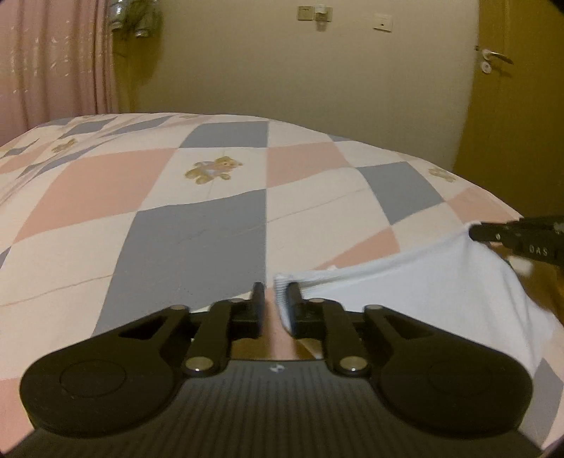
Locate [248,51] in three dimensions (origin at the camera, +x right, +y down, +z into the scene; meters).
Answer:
(-0.171, -1.088, 1.353)

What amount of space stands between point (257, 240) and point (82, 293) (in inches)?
6.06

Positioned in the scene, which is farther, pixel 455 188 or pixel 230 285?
pixel 455 188

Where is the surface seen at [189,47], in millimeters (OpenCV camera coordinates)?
(-618, -1273, 1459)

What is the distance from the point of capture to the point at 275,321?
15.0 centimetres

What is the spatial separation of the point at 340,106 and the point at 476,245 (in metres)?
1.33

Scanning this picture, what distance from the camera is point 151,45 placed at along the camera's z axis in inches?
60.69

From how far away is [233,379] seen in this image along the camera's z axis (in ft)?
0.18

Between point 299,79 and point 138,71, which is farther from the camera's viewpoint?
point 138,71

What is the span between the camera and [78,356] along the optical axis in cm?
4.9

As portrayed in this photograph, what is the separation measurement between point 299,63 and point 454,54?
889 mm

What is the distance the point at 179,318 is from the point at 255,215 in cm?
17.5

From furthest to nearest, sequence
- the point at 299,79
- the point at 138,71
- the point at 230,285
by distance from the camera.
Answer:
the point at 138,71, the point at 299,79, the point at 230,285

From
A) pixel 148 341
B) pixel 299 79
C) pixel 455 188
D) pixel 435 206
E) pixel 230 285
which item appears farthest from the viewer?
pixel 299 79

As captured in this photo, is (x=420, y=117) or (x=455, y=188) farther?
(x=420, y=117)

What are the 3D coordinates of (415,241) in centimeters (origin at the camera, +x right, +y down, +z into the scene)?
(14.0, 1.6, 23.3)

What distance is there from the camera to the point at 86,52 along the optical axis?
1.11 meters

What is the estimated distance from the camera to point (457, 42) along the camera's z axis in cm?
83.5

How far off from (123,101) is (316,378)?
2.31 m

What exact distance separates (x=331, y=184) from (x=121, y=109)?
210.7 centimetres

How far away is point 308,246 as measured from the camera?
0.728 ft

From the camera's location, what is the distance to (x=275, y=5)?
1.12m

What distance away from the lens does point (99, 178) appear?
0.819ft
